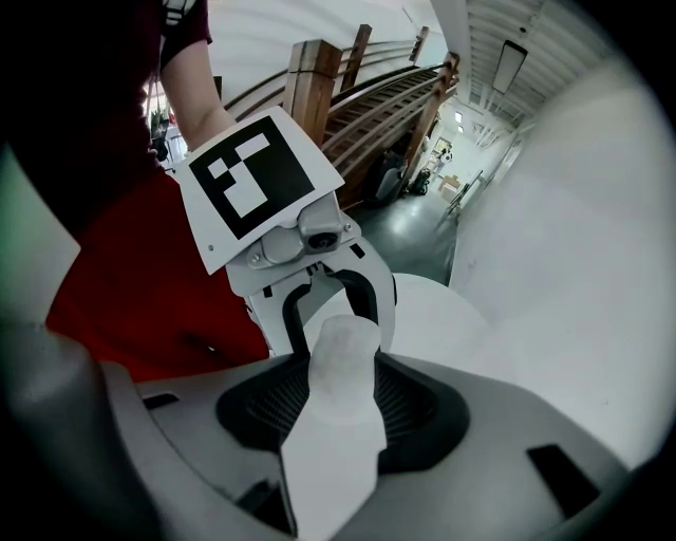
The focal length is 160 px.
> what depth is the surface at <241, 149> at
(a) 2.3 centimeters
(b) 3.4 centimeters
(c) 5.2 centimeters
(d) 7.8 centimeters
d
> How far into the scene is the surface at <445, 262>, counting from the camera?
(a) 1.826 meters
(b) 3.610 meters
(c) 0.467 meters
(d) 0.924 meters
a
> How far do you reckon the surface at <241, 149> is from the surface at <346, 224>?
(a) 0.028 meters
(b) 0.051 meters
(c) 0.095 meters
c
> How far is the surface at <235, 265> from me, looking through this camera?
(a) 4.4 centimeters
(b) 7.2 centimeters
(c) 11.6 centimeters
c
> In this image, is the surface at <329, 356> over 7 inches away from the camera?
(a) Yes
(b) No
b
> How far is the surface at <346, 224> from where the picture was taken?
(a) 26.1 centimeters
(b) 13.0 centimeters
b
